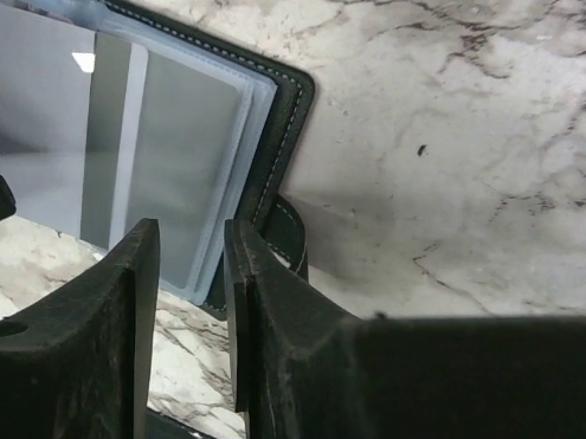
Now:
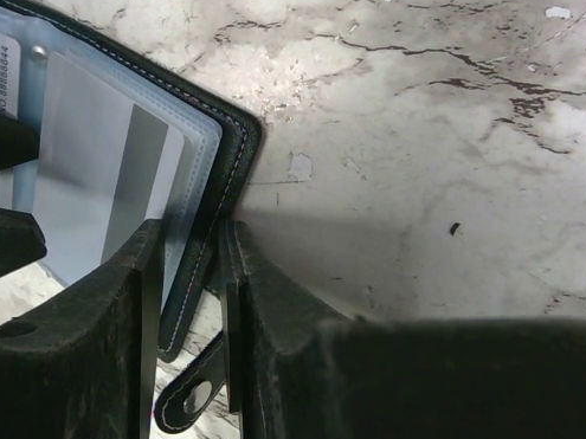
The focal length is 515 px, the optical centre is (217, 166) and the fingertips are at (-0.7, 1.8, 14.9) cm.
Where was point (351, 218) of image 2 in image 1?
[335, 150]
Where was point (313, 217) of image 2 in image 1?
[304, 152]
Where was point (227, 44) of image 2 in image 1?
[226, 6]
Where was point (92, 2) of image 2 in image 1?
out of view
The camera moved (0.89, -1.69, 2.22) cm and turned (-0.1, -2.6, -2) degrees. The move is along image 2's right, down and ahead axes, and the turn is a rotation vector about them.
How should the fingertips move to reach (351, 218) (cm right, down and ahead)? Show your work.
Match in image 1: (335, 150)
Lens distortion: small
Without the rotation = (335, 150) rotated by (0.1, 2.6, 2) degrees = (360, 153)
Shift in y = 153 - 218 = -65 px
Pixels from centre = 153 - 166 = -13 px
Depth = (focal length * move down - pixels from centre * move ahead) / shift = (515 * (-1.69) - (-13) * 2.22) / (-65) = (-870.35 - (-28.86)) / (-65) = -841.49 / (-65) = 12.9 cm
Right of the camera = (x - centre x) * depth / focal length = (351 - 217) * 12.9 / 515 = 3.4 cm
Down from the camera = (y - centre y) * depth / focal length = (218 - 166) * 12.9 / 515 = 1.3 cm
Offset = (right, down, depth) - fingertips = (3.4, 1.3, 12.9) - (-0.7, 1.8, 14.9) = (4.1, -0.5, -2.0) cm
Between the fingers? no
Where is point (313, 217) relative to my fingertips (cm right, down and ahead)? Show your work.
Match in image 1: (304, 152)
Lens distortion: small
Without the rotation = (304, 152) rotated by (0.1, 2.6, 2) degrees = (329, 154)
Shift in y = 154 - 217 = -63 px
Pixels from centre = 154 - 166 = -12 px
Depth = (focal length * move down - pixels from centre * move ahead) / shift = (515 * (-1.69) - (-12) * 2.22) / (-63) = (-870.35 - (-26.64)) / (-63) = -843.71 / (-63) = 13.4 cm
Right of the camera = (x - centre x) * depth / focal length = (313 - 217) * 13.4 / 515 = 2.5 cm
Down from the camera = (y - centre y) * depth / focal length = (217 - 166) * 13.4 / 515 = 1.3 cm
Offset = (right, down, depth) - fingertips = (2.5, 1.3, 13.4) - (-0.7, 1.8, 14.9) = (3.2, -0.5, -1.5) cm
Between the fingers? maybe
